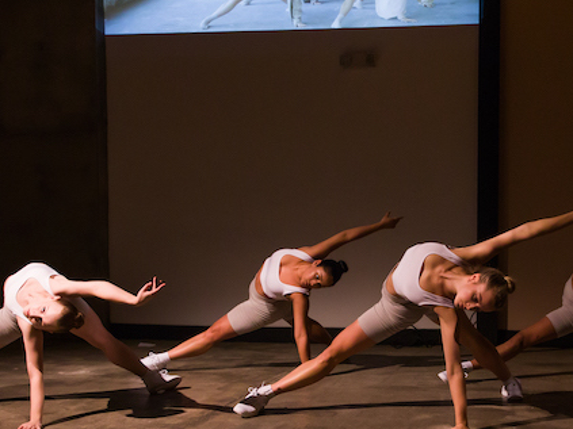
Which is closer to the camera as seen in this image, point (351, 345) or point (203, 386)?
point (351, 345)

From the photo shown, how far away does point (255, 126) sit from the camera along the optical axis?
680 centimetres

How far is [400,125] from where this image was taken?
255 inches

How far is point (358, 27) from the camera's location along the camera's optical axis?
6542mm

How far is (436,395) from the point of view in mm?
4465

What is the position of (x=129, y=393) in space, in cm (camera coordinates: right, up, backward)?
(-93, -107, -480)

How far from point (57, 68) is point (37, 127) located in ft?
1.81

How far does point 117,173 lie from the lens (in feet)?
23.3

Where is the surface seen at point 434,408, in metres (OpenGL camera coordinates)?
(0.80, -1.05, -4.15)

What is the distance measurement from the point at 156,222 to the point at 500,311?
3.06 metres

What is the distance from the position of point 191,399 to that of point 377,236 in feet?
8.18

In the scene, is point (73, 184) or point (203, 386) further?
point (73, 184)

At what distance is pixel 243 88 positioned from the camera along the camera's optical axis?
6811mm

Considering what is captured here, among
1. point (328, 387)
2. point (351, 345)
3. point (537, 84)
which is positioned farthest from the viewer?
point (537, 84)

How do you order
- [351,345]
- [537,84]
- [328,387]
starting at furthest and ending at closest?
[537,84], [328,387], [351,345]

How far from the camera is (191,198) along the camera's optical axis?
22.7 ft

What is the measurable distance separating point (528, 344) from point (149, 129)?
3.83 meters

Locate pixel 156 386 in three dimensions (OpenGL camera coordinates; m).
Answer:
(-0.75, -1.01, -4.71)

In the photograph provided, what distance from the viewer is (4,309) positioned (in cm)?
426

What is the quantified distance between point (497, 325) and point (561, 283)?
0.62 metres

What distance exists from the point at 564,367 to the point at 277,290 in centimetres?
213

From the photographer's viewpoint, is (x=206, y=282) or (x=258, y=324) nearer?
(x=258, y=324)

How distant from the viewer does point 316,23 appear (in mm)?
6645
